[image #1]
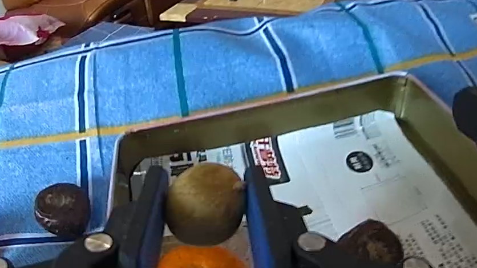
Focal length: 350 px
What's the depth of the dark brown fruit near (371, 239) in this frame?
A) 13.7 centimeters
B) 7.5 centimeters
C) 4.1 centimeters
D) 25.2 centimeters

A

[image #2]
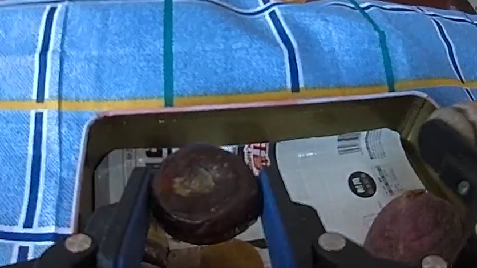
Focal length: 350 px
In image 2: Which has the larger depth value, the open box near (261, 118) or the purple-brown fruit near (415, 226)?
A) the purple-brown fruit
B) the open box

B

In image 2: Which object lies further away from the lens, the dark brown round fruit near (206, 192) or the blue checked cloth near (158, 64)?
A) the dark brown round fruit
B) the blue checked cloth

B

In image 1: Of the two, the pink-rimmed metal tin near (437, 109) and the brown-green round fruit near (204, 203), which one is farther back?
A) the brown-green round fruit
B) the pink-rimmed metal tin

B

